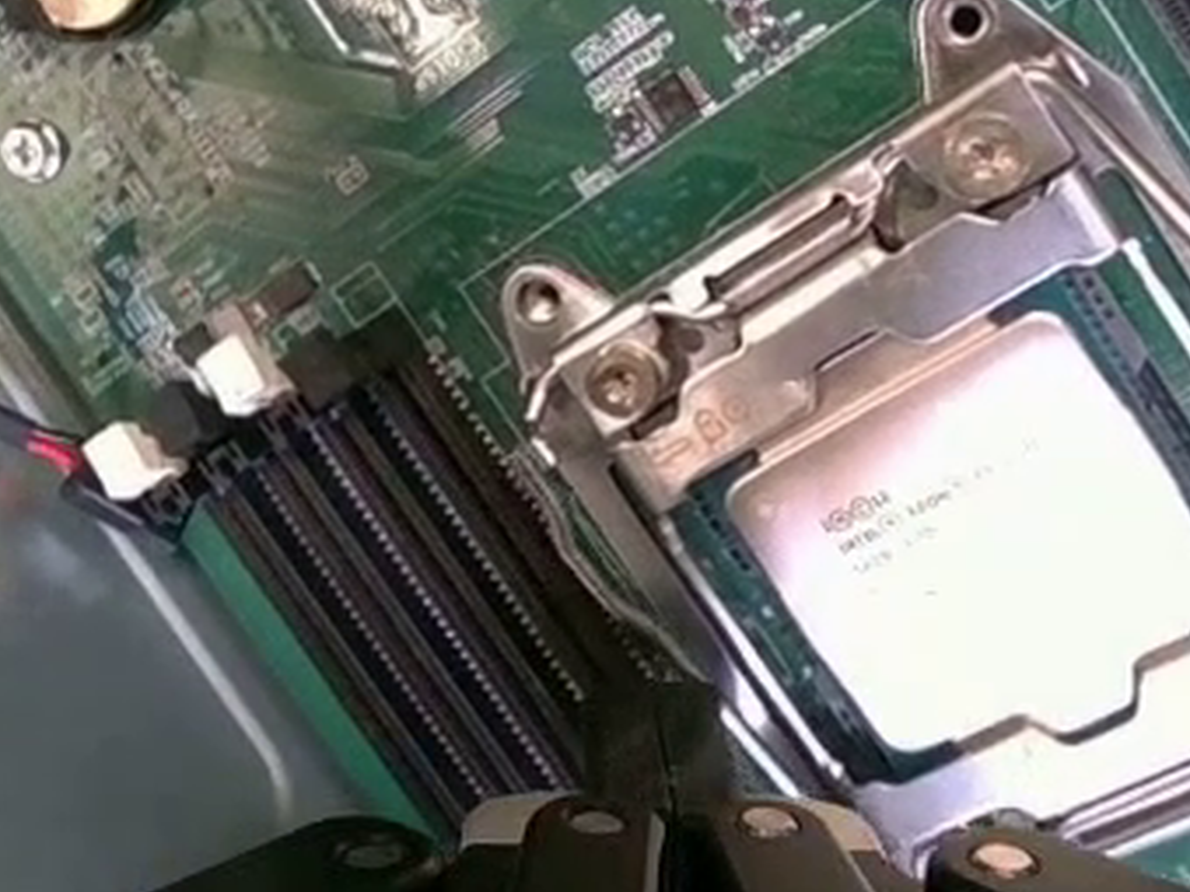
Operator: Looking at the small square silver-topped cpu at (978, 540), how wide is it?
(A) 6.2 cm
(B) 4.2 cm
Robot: (B) 4.2 cm
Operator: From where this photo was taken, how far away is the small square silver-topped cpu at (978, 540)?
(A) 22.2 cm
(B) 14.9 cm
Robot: (B) 14.9 cm
